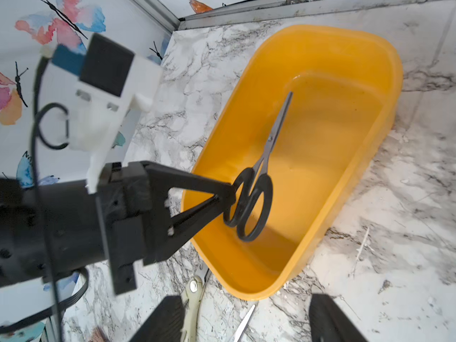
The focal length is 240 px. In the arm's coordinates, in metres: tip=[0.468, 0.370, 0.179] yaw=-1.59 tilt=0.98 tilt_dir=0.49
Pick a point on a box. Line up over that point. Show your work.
Box: pixel (358, 73)
Spot straight below the gripper: (346, 288)
Offset right in the image ≈ 0.042 m
Offset up in the image ≈ 0.193 m
Image right, in the arm's axes = (cos(yaw), sin(yaw)) = (cos(-1.59), sin(-1.59)) = (-0.019, -1.000)
Image up, in the arm's axes = (-sin(yaw), cos(yaw)) = (1.000, -0.019)
Move = offset right × image right + offset up × image up = 0.042 × (-0.019, -1.000) + 0.193 × (1.000, -0.019) = (0.192, -0.046) m
Goal = tip + move = (0.468, 0.370) + (0.192, -0.046) = (0.660, 0.324) m
Distance to move = √(0.192² + (-0.046)²) = 0.197 m
Lined up before moving (within 0.02 m)? 0.197 ≥ 0.02, so no
